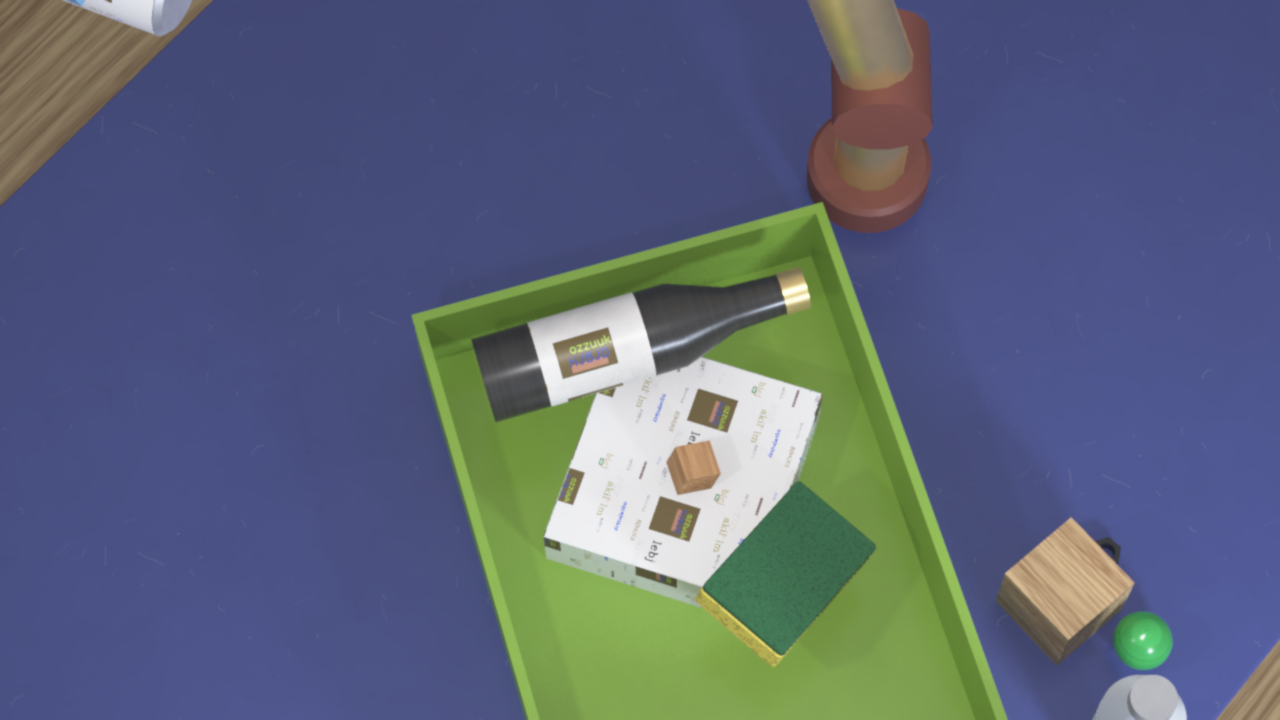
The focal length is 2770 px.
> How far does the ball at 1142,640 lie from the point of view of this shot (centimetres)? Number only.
187
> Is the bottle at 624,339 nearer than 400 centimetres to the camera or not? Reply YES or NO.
YES.
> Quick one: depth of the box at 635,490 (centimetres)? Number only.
190
